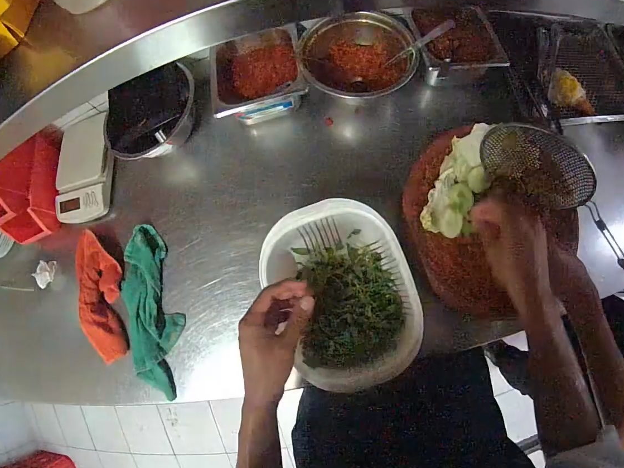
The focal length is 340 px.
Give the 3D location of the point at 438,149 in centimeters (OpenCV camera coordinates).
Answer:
(21.1, -14.5, 53.9)

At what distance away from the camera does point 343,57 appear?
1.913ft

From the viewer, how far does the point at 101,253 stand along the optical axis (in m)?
0.569

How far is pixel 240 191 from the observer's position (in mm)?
612

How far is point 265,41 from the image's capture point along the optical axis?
54.6cm

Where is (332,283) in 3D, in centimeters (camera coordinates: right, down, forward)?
(3.1, 7.6, 51.9)

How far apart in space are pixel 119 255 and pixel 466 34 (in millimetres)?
786

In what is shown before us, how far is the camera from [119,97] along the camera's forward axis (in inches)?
21.27

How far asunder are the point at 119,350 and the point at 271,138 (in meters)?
0.495

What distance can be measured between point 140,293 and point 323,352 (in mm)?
340

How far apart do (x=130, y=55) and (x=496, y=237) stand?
0.770m

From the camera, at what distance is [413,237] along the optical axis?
500 millimetres

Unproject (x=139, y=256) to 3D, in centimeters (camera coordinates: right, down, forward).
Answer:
(-31.9, 3.7, 57.3)

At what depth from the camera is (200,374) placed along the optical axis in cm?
54.6

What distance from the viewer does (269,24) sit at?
1.752 feet

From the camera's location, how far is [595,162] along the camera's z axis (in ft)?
2.019
